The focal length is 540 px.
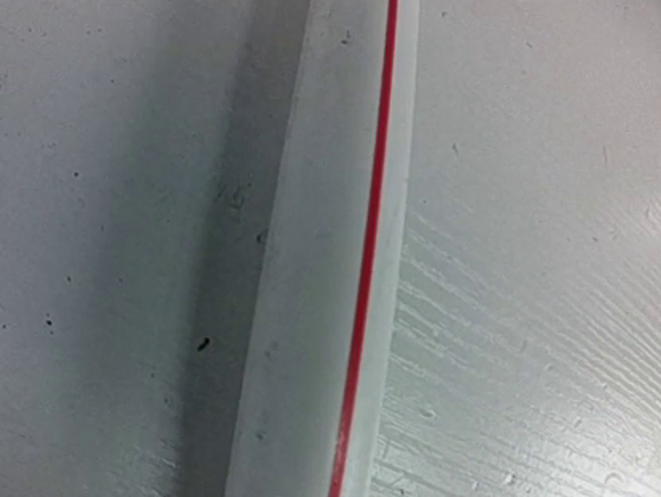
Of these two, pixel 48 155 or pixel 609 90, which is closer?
pixel 48 155

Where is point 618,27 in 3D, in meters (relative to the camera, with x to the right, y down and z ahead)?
(0.135, -0.103, 0.215)

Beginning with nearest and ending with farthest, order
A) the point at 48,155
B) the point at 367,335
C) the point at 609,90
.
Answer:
the point at 48,155 → the point at 367,335 → the point at 609,90

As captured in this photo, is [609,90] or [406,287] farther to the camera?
[609,90]

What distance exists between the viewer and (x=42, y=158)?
9.0 centimetres

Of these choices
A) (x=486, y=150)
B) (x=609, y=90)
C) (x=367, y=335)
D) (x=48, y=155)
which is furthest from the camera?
(x=609, y=90)

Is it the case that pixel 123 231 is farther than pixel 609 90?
No

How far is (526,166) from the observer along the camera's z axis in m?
0.15

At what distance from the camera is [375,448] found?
0.362ft

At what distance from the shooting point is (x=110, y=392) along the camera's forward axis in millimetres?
88

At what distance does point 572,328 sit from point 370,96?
0.309 feet

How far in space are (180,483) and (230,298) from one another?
37mm

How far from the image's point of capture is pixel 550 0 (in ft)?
0.62

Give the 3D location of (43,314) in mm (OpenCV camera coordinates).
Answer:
(-50, 11, 85)

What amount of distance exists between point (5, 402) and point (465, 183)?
118 millimetres

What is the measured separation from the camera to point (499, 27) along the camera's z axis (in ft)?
0.54

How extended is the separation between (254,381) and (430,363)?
0.05 m

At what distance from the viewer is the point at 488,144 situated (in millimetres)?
148

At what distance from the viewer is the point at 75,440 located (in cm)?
8.3

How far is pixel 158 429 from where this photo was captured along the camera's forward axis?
91 mm

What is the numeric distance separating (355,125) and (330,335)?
0.142 feet

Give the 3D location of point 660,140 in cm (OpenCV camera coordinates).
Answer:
(14.8, -5.0, 21.1)

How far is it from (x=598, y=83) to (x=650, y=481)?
0.15 m
